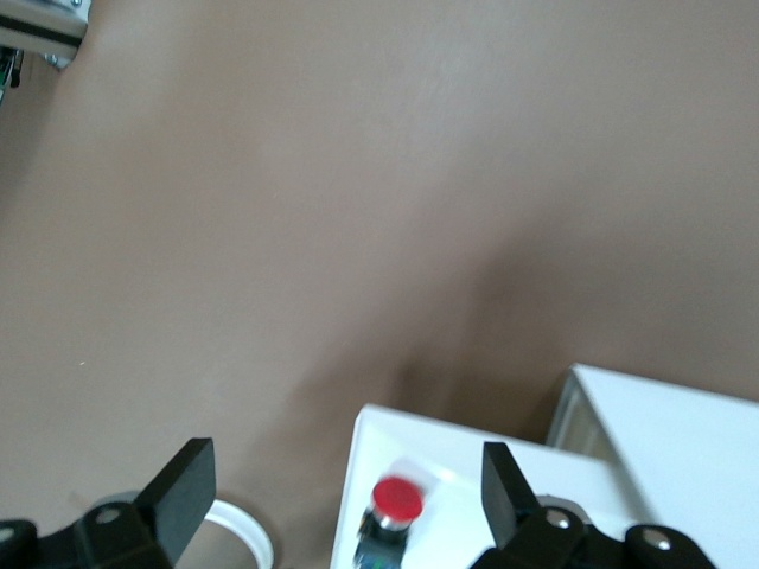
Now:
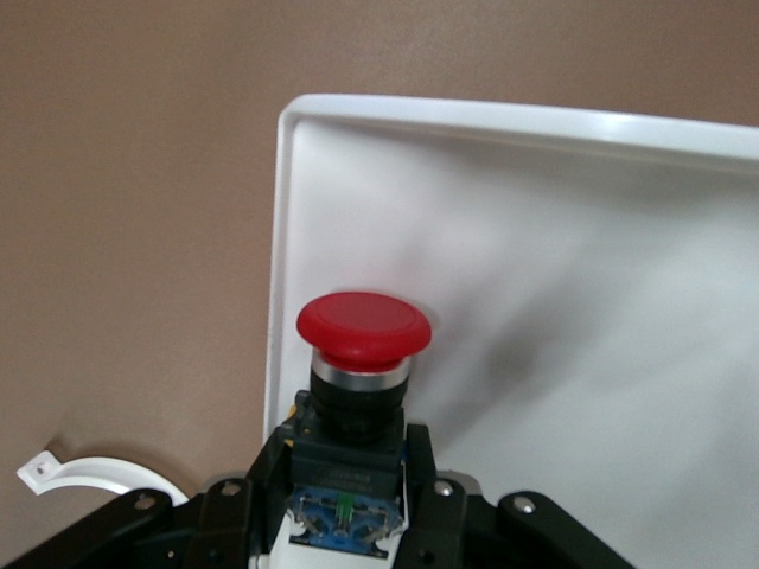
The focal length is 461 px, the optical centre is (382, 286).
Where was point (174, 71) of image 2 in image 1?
[283, 293]
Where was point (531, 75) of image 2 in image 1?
[488, 319]
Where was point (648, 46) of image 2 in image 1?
[553, 312]
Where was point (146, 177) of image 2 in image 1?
[259, 345]
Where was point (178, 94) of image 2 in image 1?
[284, 305]
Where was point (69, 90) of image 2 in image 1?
[220, 295]
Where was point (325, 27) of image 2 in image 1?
[373, 282]
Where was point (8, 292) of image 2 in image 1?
[164, 397]
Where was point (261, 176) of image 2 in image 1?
[328, 352]
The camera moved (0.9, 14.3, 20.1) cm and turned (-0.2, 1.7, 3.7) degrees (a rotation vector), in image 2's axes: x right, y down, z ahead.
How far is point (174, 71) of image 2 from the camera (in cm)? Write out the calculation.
Match in image 1: (283, 293)
Lens distortion: small
Corrected for the turn = (283, 293) rotated by (0.2, -1.7, -3.7) degrees = (269, 298)
Shift in y = 298 - 71 = 227 px
Pixels from centre = 298 - 286 = 12 px
Depth = (focal length × move down - pixels from centre × move ahead) / shift = (461 × 14.3 - 12 × 20.1) / 227 = (6592.3 - 241.2) / 227 = 6351.1 / 227 = 28.0 cm
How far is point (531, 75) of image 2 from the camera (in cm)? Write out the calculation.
Match in image 1: (488, 319)
Lens distortion: small
Corrected for the turn = (488, 319) rotated by (0.2, -1.7, -3.7) degrees = (476, 311)
Shift in y = 311 - 75 = 236 px
Pixels from centre = 311 - 286 = 25 px
Depth = (focal length × move down - pixels from centre × move ahead) / shift = (461 × 14.3 - 25 × 20.1) / 236 = (6592.3 - 502.5) / 236 = 6089.8 / 236 = 25.8 cm
